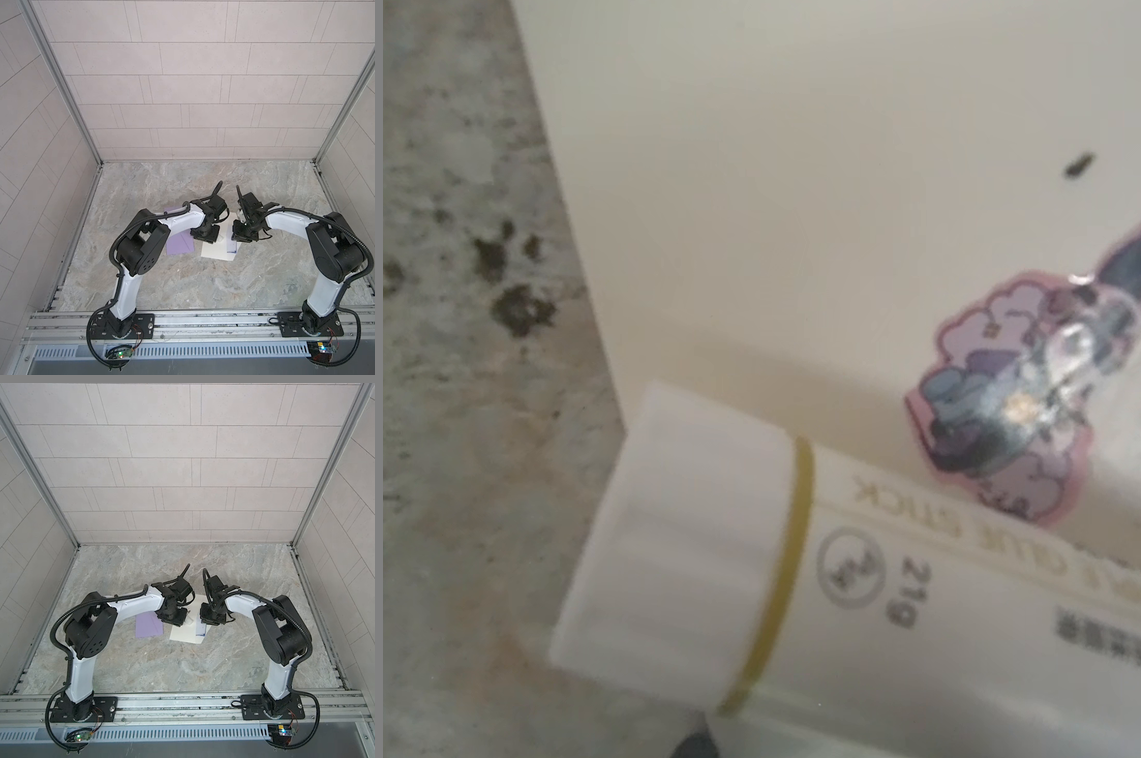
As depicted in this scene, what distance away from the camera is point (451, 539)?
8.7 centimetres

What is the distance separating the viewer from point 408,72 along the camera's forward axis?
0.07 m

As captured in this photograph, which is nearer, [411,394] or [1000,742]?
[1000,742]

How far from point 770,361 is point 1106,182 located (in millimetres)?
41

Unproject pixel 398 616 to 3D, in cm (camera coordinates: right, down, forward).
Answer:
(-4.4, 2.7, 9.0)

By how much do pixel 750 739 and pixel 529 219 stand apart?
6.8 cm

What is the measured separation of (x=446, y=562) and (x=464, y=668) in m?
0.01

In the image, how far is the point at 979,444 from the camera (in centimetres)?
8.0

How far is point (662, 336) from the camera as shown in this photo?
3.07 inches

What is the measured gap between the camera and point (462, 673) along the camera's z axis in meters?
0.09

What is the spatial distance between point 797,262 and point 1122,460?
0.150 ft

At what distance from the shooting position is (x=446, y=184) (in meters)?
0.07

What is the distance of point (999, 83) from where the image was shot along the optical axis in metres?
0.07

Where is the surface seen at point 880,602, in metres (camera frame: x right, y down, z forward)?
(0.010, 0.018, 0.059)

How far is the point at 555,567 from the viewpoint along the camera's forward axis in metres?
0.09

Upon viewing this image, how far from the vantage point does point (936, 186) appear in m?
0.07

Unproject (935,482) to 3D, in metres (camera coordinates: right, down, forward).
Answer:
(0.021, 0.012, 0.082)

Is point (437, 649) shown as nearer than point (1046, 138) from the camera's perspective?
No

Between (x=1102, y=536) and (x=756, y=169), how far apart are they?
0.06 metres
